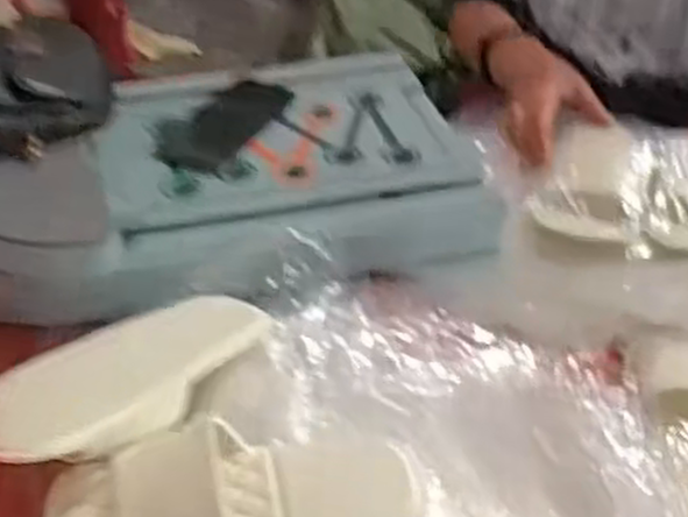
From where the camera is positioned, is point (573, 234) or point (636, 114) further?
point (636, 114)

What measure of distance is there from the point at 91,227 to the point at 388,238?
0.259 metres

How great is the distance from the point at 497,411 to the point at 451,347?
0.311ft

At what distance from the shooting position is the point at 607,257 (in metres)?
0.824

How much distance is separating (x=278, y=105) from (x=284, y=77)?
6.1 centimetres

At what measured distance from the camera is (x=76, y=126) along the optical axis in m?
0.776

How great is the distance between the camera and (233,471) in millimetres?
616

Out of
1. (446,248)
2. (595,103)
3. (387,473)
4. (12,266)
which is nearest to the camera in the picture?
(387,473)

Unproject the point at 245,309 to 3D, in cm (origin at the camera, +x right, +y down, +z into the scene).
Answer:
(-8.1, 4.1, 75.0)

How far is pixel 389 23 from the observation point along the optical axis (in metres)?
1.685

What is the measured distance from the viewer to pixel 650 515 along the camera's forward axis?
60.9cm

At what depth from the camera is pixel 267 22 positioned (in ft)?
6.483

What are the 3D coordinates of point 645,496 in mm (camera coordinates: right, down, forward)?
(191, 151, 613)

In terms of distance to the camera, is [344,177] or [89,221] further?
[344,177]

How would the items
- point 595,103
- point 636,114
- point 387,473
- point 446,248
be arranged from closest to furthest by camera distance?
point 387,473
point 446,248
point 595,103
point 636,114

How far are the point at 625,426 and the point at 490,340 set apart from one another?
134mm

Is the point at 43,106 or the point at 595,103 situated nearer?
the point at 43,106

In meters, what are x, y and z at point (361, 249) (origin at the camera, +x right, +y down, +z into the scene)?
(0.015, -0.008, 0.805)

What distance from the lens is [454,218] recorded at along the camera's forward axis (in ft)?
2.711

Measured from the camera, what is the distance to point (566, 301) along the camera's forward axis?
768 mm

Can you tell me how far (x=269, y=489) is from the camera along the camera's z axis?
24.20 inches

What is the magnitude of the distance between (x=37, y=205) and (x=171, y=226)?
112 mm

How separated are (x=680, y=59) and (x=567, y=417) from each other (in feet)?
2.045
